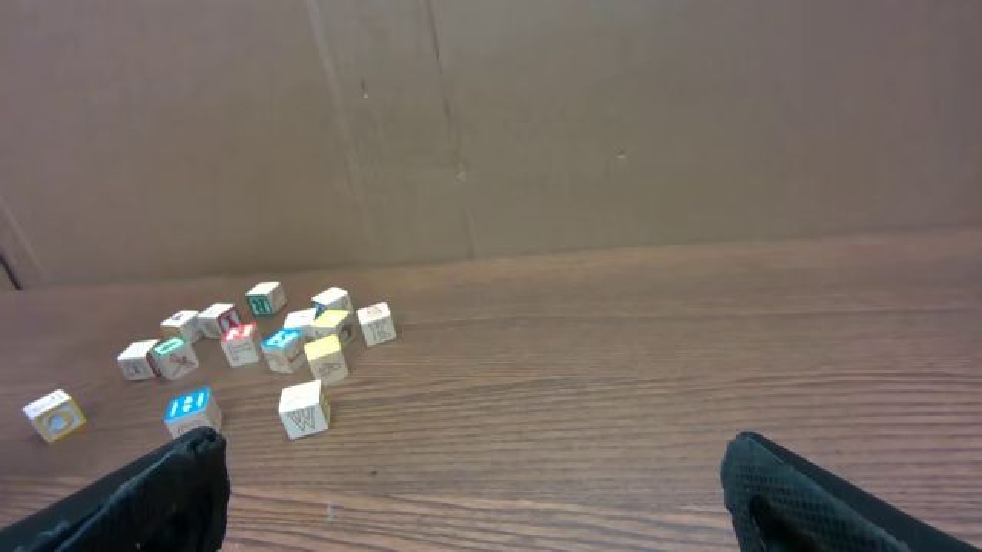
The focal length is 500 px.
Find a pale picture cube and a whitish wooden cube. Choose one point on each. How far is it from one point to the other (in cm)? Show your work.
Pale picture cube: pixel (56, 416), depth ≈ 43.5 cm
Whitish wooden cube: pixel (192, 408), depth ≈ 39.6 cm
Offset across the image ≈ 14.5 cm
Depth offset = 43.5 − 39.6 = 3.9 cm
Total distance = √(offset across the image² + depth offset²) = √(14.5² + 3.9²) = 15.0 cm
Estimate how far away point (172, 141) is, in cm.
68.3
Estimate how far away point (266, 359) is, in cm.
50.6
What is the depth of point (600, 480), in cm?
30.9
